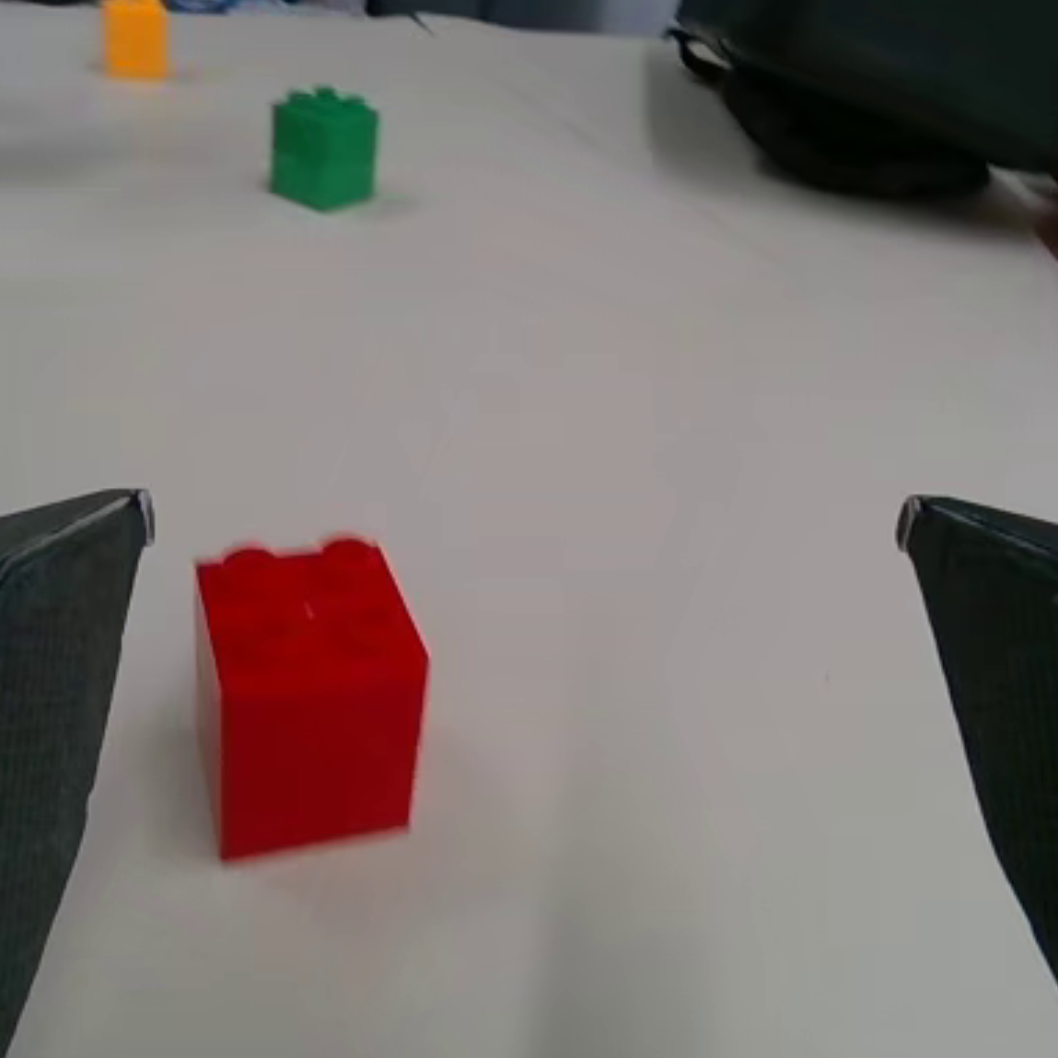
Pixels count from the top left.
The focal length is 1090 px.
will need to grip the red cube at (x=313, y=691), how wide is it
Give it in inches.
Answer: About 1.1 in
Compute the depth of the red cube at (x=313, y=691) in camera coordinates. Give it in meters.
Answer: About 0.144 m
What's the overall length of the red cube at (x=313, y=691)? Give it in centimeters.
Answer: About 4.6 cm
